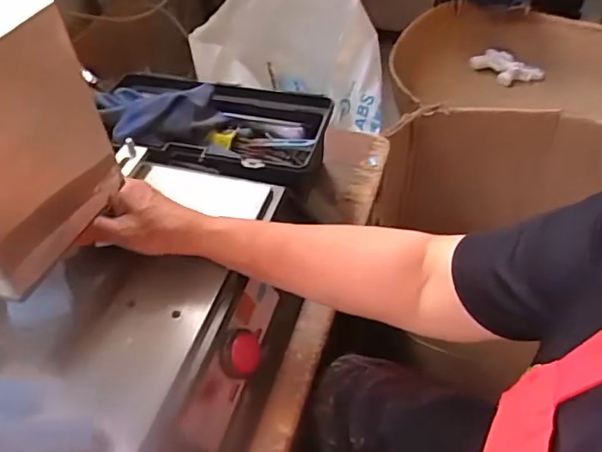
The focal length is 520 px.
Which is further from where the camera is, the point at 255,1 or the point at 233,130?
the point at 255,1

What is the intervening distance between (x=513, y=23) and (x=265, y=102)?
49.00 inches

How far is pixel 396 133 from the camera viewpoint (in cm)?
82.0

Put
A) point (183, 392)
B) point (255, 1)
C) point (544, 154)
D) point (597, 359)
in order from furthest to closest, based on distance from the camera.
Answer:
point (255, 1), point (544, 154), point (183, 392), point (597, 359)

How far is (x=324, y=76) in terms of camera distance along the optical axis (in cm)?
102.0

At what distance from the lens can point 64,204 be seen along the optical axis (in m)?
0.373

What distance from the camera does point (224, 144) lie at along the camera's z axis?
0.632m

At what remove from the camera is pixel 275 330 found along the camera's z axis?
0.519 metres

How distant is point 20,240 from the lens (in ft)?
1.121

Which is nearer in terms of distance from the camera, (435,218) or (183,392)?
(183,392)

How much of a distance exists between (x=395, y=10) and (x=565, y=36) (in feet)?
1.718

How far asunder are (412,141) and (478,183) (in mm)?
123

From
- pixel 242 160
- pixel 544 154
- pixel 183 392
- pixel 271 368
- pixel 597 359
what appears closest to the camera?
pixel 597 359

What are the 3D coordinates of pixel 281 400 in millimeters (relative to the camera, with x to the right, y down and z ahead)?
(-18, 164, 486)

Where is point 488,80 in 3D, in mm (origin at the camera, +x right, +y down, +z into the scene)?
(592, -461, 1626)

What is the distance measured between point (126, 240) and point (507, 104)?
149.5cm

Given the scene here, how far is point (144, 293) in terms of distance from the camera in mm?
466

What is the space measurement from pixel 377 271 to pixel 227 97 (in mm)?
355

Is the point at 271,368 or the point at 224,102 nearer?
the point at 271,368

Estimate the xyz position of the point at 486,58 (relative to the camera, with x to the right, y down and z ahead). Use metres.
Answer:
(0.583, -0.525, 1.620)

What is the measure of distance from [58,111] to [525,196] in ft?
2.253

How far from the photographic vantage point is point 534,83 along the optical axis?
5.323 feet

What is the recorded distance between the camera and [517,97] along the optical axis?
64.33 inches
